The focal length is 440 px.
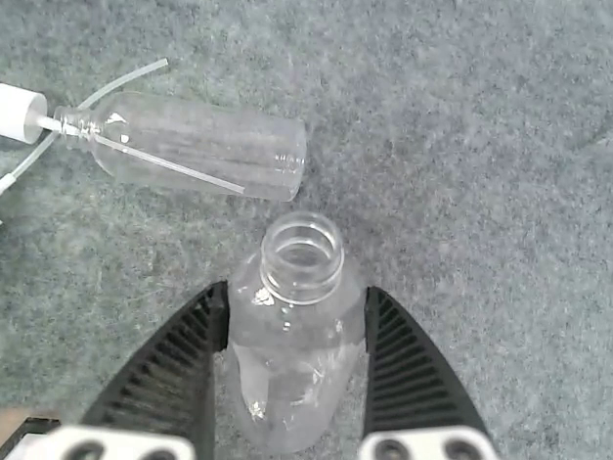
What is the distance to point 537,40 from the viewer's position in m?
0.33

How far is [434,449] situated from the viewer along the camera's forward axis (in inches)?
2.91

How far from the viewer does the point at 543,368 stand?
298 mm

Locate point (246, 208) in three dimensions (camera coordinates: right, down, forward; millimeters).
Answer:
(-33, -12, 244)

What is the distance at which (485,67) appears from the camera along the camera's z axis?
307 millimetres

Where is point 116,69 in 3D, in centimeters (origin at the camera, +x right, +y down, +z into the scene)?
(-9.8, -8.3, 23.0)

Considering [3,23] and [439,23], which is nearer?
[3,23]

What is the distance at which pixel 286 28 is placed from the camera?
261 mm

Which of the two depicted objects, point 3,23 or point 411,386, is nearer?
point 411,386

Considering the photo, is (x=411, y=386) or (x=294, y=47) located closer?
(x=411, y=386)

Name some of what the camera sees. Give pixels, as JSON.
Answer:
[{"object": "open-necked bottle", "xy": [294, 385]}]

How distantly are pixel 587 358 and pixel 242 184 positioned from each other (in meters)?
0.27

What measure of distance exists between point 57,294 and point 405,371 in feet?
0.59

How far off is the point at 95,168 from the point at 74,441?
177 mm

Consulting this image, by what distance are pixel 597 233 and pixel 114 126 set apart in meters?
0.33

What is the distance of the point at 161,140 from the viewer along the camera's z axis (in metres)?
0.22

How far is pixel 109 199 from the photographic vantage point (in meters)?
0.22

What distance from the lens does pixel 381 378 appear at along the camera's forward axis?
0.328 feet
